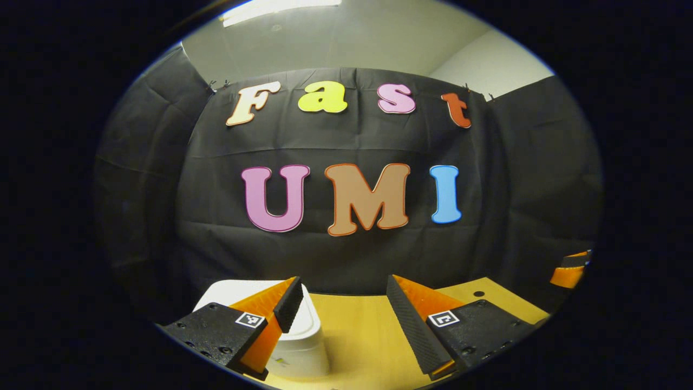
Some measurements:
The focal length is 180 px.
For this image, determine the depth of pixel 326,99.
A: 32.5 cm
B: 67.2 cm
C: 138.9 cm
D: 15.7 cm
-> B
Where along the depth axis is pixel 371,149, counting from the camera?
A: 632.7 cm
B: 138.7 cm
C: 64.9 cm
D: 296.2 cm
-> C
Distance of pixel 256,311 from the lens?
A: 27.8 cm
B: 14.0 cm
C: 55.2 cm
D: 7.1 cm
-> D
